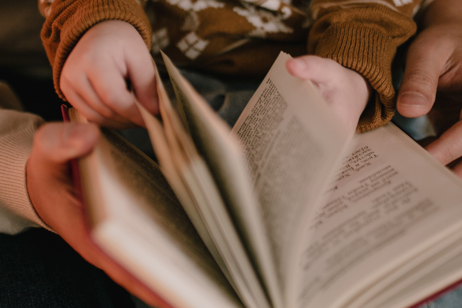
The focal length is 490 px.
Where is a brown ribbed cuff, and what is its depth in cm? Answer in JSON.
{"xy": [86, 16], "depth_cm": 33.7}
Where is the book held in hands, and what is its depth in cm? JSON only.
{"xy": [286, 223], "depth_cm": 23.6}
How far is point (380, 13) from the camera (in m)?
0.373
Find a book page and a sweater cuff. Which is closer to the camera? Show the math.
Book page: pixel (208, 210), depth ~ 24.1 cm
Sweater cuff: pixel (7, 165), depth ~ 34.6 cm
Comparison: 24.1 < 34.6
Closer: book page
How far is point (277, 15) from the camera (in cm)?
43.9
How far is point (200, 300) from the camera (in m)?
0.224
